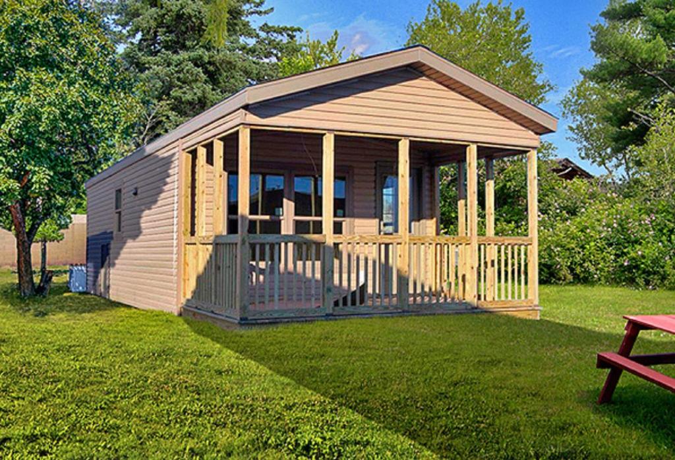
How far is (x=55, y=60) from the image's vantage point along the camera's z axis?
1209 centimetres

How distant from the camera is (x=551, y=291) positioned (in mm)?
13922

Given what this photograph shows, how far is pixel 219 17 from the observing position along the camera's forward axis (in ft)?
83.0

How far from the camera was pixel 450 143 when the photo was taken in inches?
361

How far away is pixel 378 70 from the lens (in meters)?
8.48

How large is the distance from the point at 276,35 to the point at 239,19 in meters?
2.06

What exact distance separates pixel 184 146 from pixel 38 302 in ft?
17.2

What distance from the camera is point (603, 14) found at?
72.7 ft

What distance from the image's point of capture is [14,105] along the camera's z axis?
1085 centimetres

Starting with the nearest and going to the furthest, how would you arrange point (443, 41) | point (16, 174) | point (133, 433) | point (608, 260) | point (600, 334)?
1. point (133, 433)
2. point (600, 334)
3. point (16, 174)
4. point (608, 260)
5. point (443, 41)

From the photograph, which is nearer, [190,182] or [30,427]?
[30,427]

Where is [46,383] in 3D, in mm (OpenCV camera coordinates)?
(-2436, 1283, 5188)

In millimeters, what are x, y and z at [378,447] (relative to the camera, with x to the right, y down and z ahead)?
(241, 1293, 3680)

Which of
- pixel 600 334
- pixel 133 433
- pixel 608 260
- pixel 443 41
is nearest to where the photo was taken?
pixel 133 433

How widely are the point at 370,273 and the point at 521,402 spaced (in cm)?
601

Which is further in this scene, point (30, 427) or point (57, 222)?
point (57, 222)

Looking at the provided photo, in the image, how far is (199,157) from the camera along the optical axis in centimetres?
919

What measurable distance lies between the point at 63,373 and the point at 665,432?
190 inches

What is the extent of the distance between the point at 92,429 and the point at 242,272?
12.1 feet

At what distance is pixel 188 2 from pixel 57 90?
18.0 metres

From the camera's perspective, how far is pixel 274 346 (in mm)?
6598

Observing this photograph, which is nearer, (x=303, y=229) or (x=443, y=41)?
(x=303, y=229)

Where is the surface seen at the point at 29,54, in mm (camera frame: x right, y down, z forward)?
(-5620, -3210, 11328)
